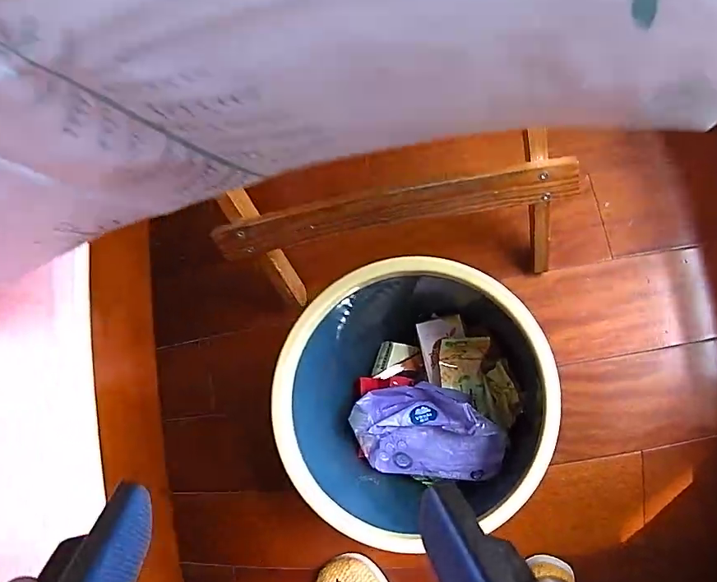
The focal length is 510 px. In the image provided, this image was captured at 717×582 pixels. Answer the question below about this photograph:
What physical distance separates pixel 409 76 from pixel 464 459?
16.29 inches

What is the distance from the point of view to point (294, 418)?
0.43m

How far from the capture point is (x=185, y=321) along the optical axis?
748mm

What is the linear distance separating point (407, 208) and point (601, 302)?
0.28m

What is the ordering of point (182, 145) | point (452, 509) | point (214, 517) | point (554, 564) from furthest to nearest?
point (214, 517), point (554, 564), point (182, 145), point (452, 509)

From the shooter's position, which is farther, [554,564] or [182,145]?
[554,564]

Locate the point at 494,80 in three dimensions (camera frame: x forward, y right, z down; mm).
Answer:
(110, 33, -50)

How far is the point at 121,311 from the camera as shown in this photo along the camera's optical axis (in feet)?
1.80

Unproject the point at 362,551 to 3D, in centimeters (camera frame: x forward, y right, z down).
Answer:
(61.3, 1.3, 34.6)

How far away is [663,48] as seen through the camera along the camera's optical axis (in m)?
0.09

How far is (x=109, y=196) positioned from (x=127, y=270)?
0.47 meters

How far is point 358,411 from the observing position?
491 mm

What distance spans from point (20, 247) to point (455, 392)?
399 millimetres

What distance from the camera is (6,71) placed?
7.8cm

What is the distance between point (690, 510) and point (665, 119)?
601 mm

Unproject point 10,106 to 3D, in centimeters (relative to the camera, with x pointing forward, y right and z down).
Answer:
(8.9, -7.6, -4.5)

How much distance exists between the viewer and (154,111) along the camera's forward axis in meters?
0.11

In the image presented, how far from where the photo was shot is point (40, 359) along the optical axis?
39.3 centimetres

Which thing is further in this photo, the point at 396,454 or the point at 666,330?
the point at 666,330

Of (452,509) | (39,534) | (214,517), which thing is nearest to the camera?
(452,509)

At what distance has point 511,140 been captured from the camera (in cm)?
66.4

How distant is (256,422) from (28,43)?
26.18 inches

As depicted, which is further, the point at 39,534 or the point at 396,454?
the point at 396,454
